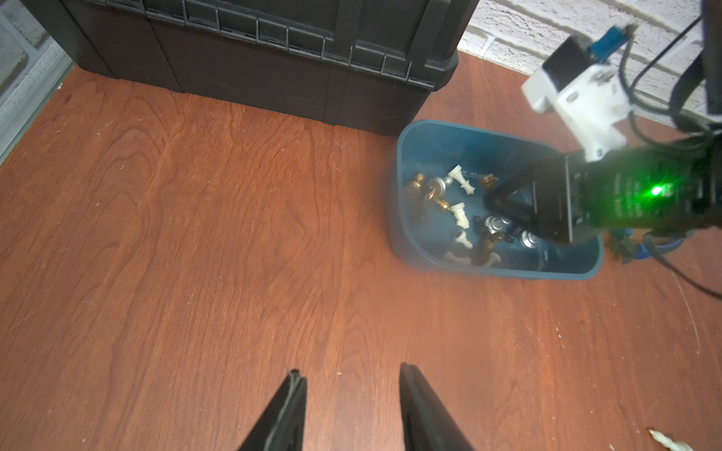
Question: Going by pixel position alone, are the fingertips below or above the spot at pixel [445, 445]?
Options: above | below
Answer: above

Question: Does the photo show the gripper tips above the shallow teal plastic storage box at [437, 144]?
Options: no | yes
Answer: no

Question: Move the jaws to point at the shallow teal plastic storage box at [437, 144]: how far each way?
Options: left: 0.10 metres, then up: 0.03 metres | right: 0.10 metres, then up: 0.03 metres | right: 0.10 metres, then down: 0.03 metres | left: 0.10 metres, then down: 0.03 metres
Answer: right: 0.10 metres, then up: 0.03 metres

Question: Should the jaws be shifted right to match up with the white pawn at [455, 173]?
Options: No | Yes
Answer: Yes

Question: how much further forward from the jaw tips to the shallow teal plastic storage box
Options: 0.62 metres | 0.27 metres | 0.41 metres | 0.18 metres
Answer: 0.27 metres

